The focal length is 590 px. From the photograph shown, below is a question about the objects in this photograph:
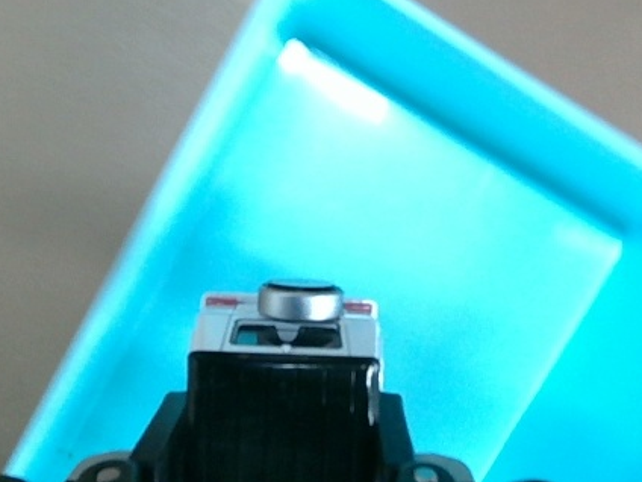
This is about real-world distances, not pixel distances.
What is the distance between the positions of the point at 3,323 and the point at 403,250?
21.8 cm

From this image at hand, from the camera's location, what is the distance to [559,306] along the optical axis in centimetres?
33.8

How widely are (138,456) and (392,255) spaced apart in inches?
8.49

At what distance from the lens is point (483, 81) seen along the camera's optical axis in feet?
0.75

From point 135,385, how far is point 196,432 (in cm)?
20.4

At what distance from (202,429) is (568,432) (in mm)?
240

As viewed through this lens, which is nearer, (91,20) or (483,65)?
(483,65)

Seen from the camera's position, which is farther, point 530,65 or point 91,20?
point 530,65

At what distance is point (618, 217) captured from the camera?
30.0 cm

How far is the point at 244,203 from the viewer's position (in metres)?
0.31

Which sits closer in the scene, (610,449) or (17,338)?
(610,449)

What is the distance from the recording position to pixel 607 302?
1.072ft

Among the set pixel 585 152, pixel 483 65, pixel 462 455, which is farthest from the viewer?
pixel 462 455

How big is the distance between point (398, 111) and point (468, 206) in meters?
0.07

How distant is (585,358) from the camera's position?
0.32 m

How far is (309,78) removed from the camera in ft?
0.99

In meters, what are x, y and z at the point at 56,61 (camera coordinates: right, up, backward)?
(-0.134, 0.091, -0.293)

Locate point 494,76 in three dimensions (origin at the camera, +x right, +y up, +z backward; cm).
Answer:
(6.5, 6.2, -21.6)

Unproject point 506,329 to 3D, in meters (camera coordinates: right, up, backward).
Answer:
(0.107, -0.051, -0.338)

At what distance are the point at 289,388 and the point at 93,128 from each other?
220 mm

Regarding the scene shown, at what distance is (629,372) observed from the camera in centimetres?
28.9

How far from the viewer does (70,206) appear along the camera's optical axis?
306 millimetres

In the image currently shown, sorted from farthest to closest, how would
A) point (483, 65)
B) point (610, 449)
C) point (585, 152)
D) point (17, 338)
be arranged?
point (17, 338)
point (610, 449)
point (585, 152)
point (483, 65)
